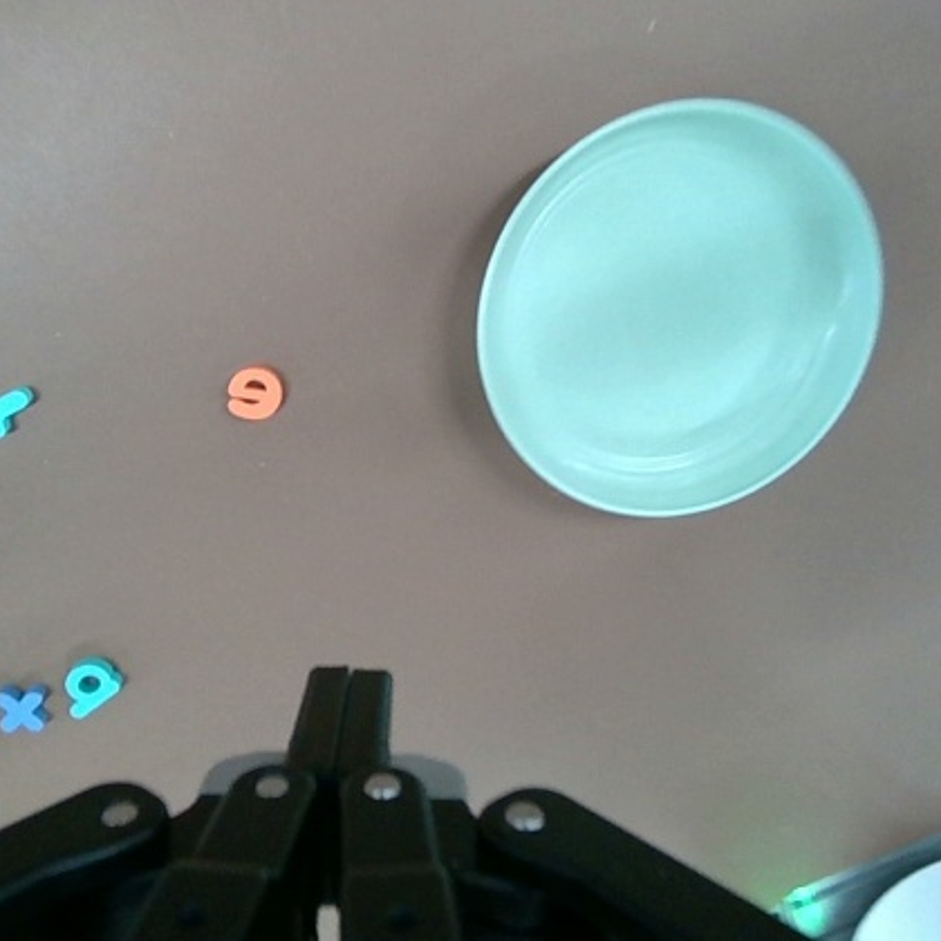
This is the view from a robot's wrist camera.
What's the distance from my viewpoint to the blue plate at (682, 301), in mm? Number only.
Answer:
426
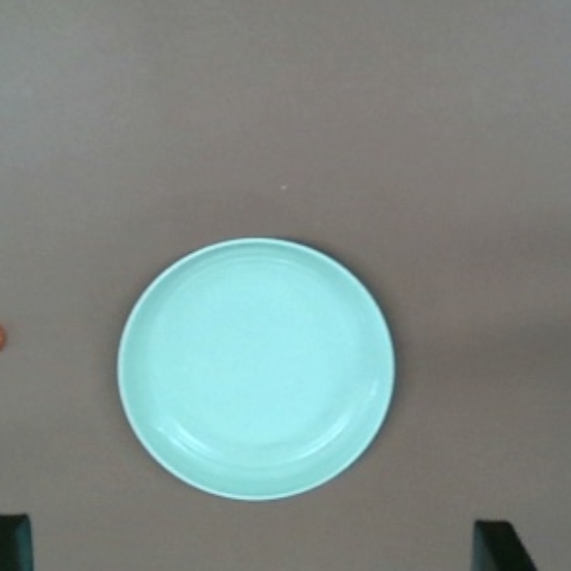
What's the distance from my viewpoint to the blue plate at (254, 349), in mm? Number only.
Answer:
558
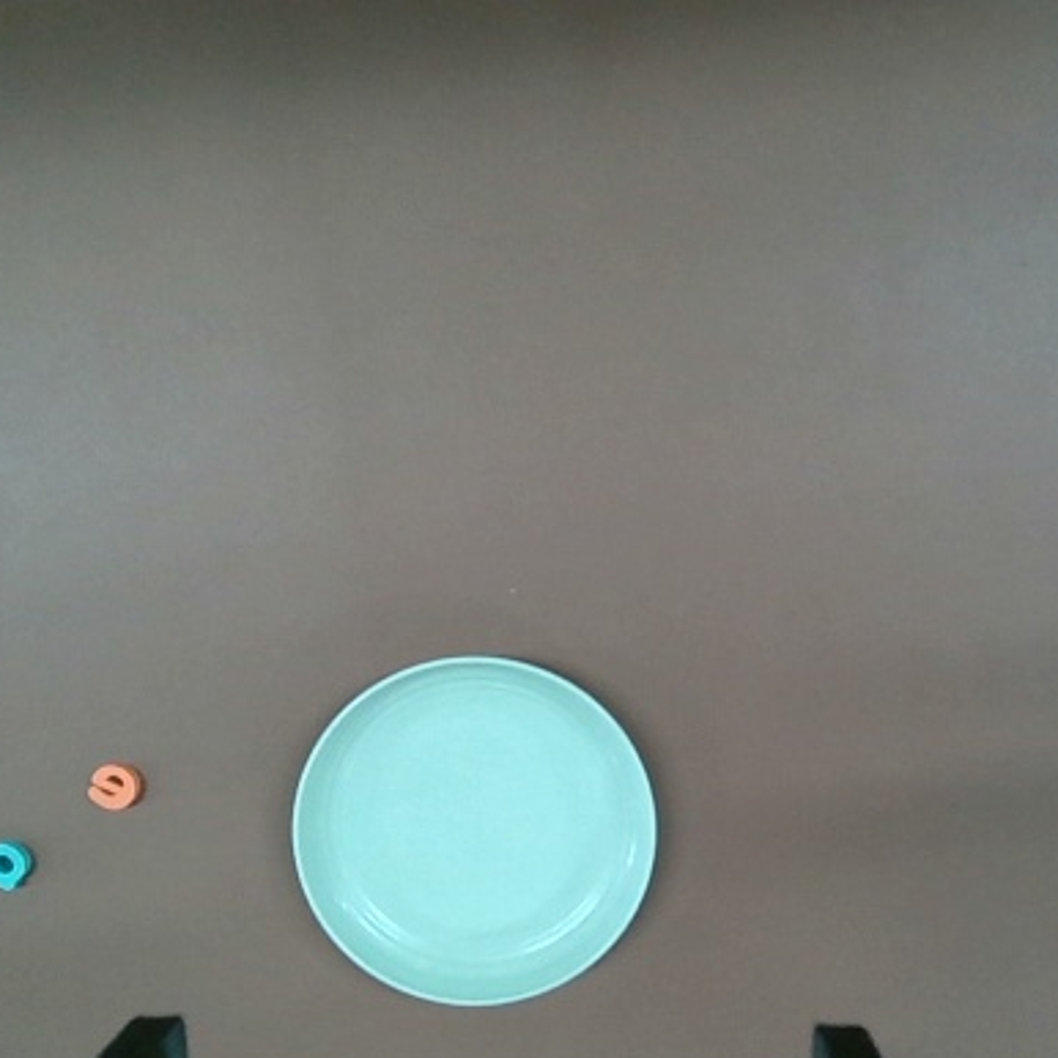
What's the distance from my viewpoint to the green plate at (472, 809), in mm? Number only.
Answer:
598
